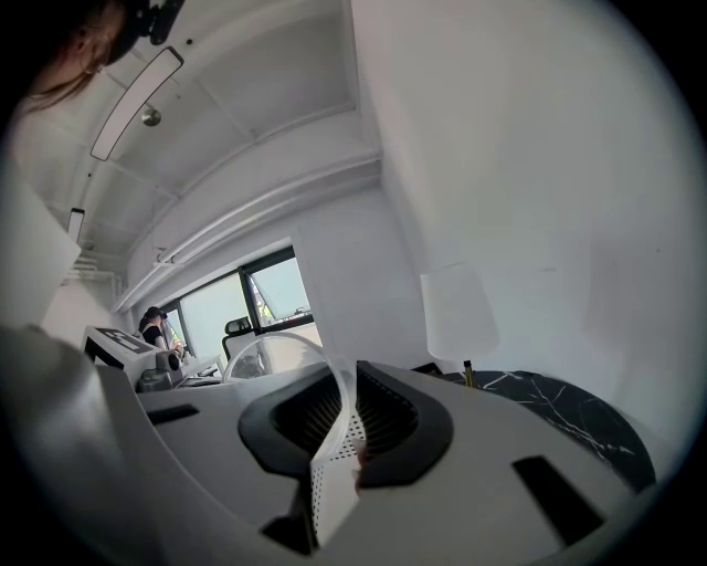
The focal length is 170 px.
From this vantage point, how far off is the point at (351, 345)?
63.0 in
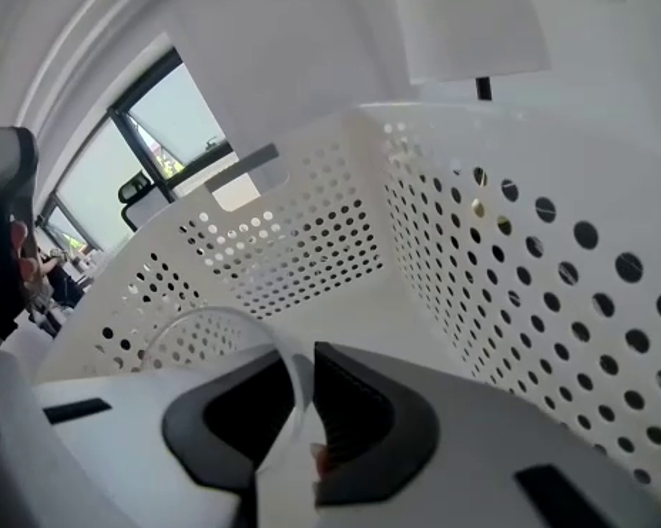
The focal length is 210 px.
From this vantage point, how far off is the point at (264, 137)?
47.9 in
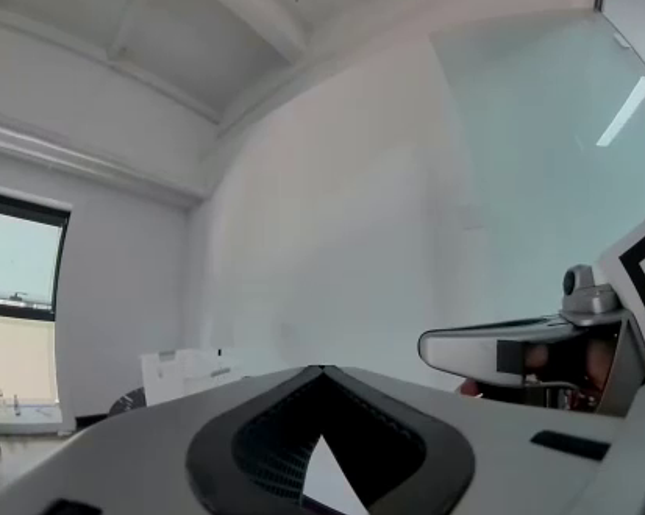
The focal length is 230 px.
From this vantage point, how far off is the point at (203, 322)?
65.9 in
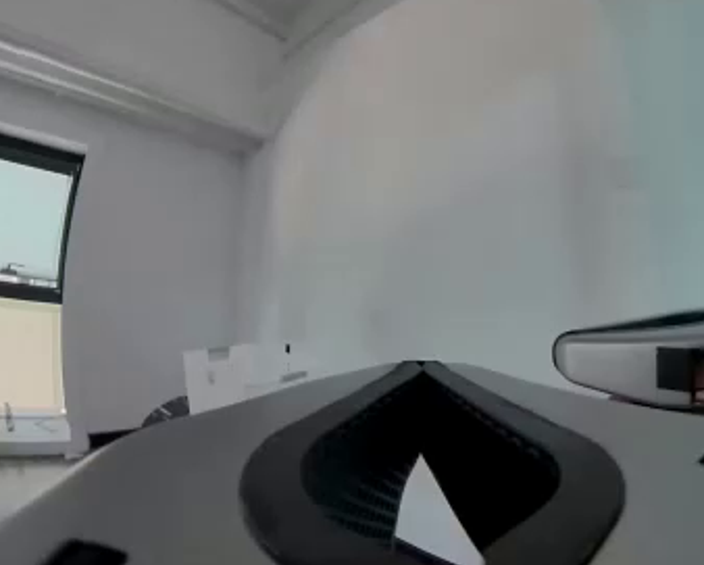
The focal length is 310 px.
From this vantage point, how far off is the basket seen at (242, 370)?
41.9 in
